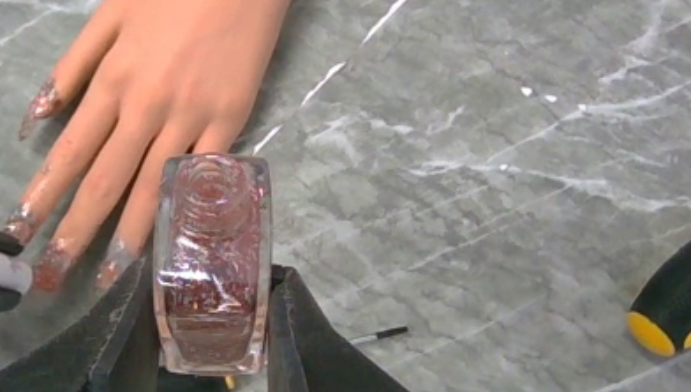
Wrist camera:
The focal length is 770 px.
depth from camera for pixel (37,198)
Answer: Maybe 31.7 cm.
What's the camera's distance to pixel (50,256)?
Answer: Looks like 31.7 cm.
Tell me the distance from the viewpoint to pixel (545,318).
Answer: The camera is 32.8 cm from pixel (545,318).
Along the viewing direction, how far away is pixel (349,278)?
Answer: 33.3 cm, roughly.
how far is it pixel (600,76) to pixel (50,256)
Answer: Estimated: 25.1 cm.
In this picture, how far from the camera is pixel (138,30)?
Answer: I'd estimate 32.2 cm.
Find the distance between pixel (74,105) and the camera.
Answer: 35.2 cm.
